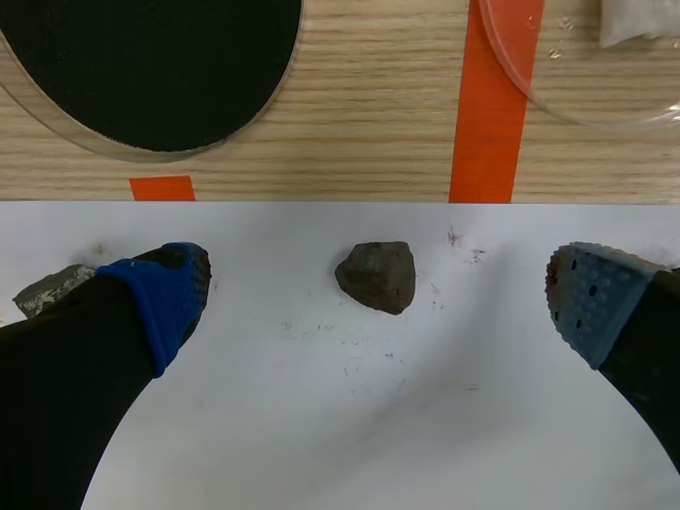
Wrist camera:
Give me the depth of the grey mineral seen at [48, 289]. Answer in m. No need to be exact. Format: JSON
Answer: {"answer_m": 0.13}
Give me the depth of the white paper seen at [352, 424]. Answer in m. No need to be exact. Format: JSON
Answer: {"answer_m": 0.17}
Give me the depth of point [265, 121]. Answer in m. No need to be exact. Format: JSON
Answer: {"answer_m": 0.13}
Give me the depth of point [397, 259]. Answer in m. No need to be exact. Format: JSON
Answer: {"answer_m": 0.13}
